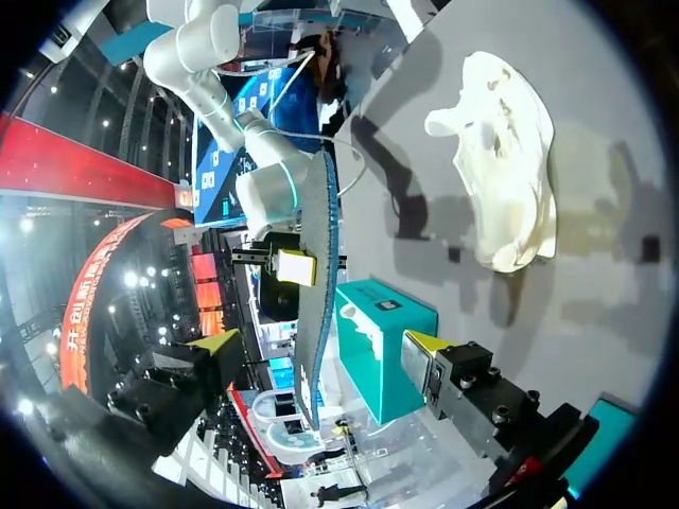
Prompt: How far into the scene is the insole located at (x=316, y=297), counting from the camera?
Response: about 0.150 m

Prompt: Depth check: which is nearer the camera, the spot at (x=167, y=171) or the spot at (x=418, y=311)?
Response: the spot at (x=418, y=311)

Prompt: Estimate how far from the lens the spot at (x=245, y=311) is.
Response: about 6.764 m

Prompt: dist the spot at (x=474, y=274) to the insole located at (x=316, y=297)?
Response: about 0.309 m

